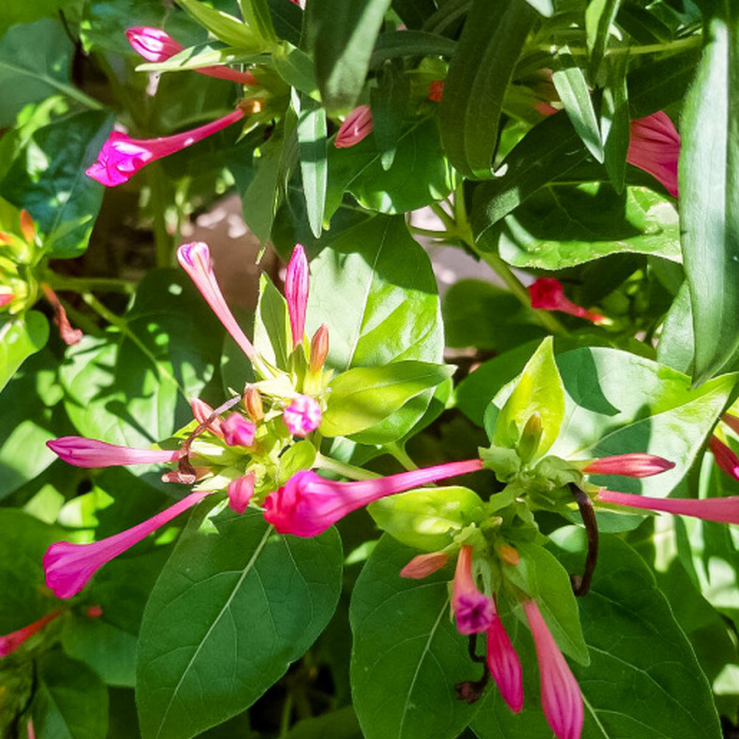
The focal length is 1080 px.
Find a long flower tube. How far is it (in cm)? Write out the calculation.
Position in the image: (345, 497)
Opposite edges: (267, 514), (479, 462)
Size in the image = √((479 - 267)² + (514 - 462)²) = 218 px
Real size ≈ 4.0 cm
Distance = focal length · real size / size in the image = 1080 · 4.0 / 218 = 19.8 cm
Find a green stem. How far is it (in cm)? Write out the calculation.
Position in the image: (343, 468)
Opposite edges: (314, 459), (378, 478)
Size in the image = √((378 - 314)² + (478 - 459)²) = 67 px
Real size ≈ 1.4 cm
Distance = focal length · real size / size in the image = 1080 · 1.4 / 67 = 22.6 cm
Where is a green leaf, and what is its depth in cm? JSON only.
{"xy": [230, 622], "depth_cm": 23.8}
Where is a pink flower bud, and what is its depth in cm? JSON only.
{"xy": [556, 683], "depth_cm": 19.9}
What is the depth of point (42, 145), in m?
0.318
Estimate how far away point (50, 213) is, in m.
0.314
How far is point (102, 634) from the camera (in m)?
0.306
